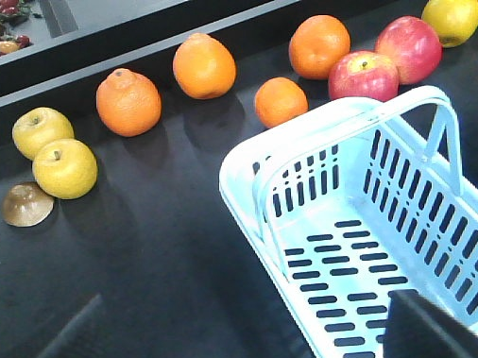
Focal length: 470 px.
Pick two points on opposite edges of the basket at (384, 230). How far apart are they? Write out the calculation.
Physical span ≈ 19.8 cm
Opposite edges: (280, 292), (468, 181)
Span in pixels = sqrt((468 - 280)^2 + (292 - 181)^2) = 218 px
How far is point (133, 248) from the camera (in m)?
0.606
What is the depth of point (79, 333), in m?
0.103
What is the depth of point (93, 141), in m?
0.733
